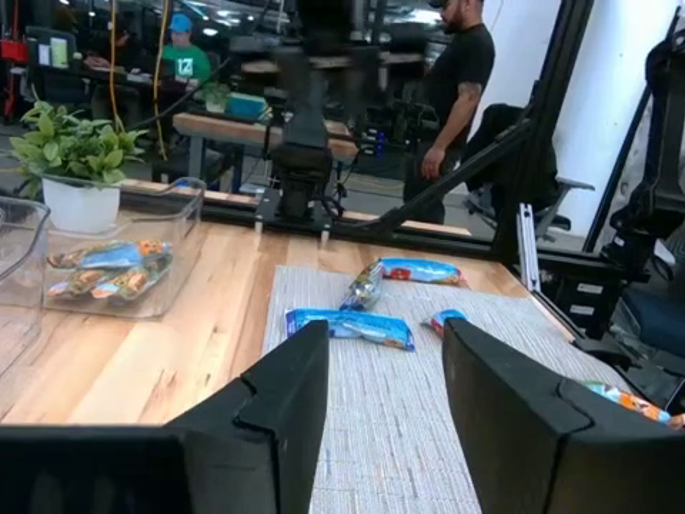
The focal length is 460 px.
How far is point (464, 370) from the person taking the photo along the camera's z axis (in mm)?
89

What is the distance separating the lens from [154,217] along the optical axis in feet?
2.26

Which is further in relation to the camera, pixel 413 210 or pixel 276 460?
pixel 413 210

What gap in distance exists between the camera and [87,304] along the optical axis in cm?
44.6

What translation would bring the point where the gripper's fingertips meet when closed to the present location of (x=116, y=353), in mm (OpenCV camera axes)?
(-204, 62, 285)

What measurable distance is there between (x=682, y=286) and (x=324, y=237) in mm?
2100

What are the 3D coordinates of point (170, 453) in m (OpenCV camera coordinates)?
(-0.013, 0.015, 0.035)

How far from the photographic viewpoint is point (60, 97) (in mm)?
4620

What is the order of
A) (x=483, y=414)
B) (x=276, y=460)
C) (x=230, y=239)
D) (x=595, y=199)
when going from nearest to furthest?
(x=276, y=460), (x=483, y=414), (x=230, y=239), (x=595, y=199)

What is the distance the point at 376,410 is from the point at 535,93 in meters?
0.59

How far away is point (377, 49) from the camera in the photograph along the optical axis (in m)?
0.42

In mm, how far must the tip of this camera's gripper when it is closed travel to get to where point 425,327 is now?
427

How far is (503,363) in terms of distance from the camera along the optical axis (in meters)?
0.08

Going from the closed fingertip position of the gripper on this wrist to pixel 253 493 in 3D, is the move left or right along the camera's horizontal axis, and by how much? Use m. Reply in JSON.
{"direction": "left", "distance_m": 0.021}

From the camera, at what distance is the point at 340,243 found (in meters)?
0.75

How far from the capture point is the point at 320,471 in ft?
1.01

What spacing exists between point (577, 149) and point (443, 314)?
11.136 ft

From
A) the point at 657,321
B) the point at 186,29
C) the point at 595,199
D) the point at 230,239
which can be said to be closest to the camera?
the point at 230,239

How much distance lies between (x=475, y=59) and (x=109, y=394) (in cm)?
178.6

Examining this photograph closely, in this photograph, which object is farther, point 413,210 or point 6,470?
point 413,210

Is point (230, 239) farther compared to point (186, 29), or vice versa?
point (186, 29)

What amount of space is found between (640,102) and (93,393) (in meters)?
3.49

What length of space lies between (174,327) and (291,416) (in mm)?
410

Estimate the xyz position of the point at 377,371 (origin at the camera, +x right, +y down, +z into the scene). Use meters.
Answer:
(0.033, 0.107, 0.428)

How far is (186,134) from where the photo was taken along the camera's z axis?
2.10 metres

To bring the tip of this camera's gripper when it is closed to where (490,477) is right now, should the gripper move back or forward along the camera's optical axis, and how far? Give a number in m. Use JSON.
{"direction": "back", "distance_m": 0.030}

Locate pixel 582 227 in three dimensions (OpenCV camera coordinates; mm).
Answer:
(1745, -212, 3316)
